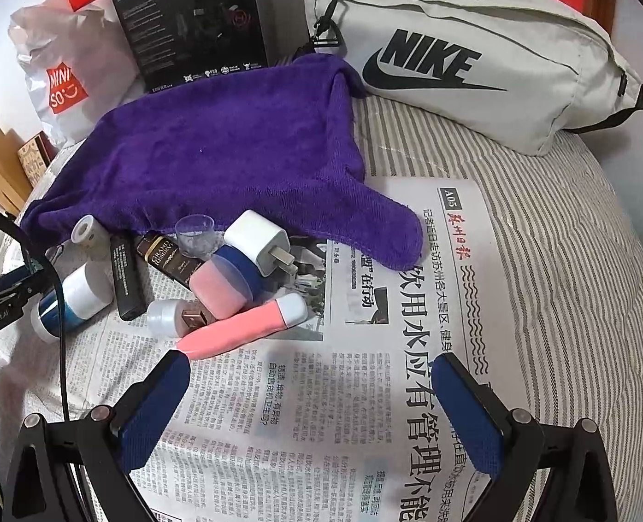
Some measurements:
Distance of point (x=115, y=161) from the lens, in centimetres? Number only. 25.7
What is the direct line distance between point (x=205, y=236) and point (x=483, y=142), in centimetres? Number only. 27.4
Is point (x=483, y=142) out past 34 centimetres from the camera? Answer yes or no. no
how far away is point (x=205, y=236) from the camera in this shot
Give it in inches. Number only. 7.5
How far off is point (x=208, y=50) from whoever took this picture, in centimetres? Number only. 30.1
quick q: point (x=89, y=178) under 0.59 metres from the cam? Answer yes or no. yes
